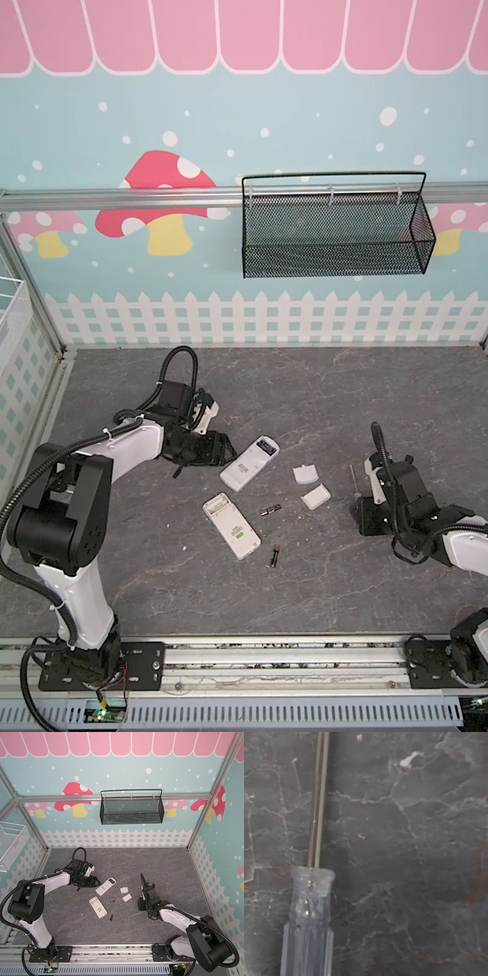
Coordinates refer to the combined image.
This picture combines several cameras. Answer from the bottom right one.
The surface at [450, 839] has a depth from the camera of 12.2 centimeters.
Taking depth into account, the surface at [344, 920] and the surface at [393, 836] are 3.4 centimeters apart.
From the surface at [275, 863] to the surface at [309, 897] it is 1.8 centimeters.
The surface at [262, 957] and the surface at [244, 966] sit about 0.8 centimeters from each other.
